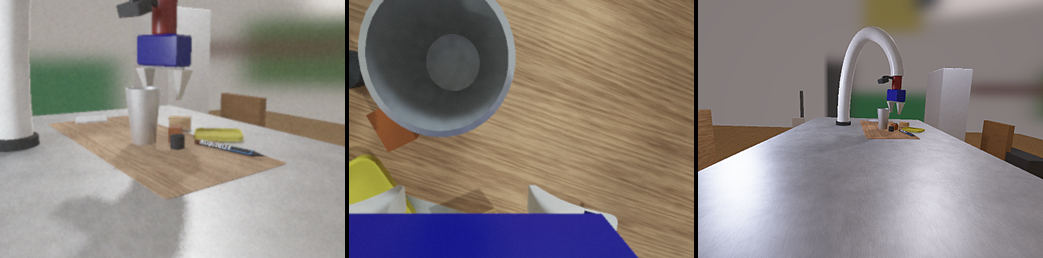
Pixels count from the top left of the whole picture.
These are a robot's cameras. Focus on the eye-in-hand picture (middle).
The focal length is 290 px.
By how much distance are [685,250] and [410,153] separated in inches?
11.48

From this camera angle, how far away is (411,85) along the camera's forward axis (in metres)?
0.174

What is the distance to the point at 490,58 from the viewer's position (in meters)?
0.180

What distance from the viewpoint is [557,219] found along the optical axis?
9.4cm

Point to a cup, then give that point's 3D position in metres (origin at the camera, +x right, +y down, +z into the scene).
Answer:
[436,52], at (-0.067, -0.058, 0.224)

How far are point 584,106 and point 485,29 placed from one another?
0.407 ft

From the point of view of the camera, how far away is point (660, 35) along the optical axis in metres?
0.255

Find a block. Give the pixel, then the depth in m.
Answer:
[390,130], 0.203 m

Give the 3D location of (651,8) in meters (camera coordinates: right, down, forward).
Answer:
(0.095, -0.088, 0.250)

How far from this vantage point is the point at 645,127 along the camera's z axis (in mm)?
270

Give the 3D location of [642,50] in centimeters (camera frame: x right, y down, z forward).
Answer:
(9.2, -5.9, 25.5)

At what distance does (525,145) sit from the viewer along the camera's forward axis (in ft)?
0.837

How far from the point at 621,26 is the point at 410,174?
0.210 m

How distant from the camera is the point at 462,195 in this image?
0.255 metres

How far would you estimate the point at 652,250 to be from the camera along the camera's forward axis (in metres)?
0.301
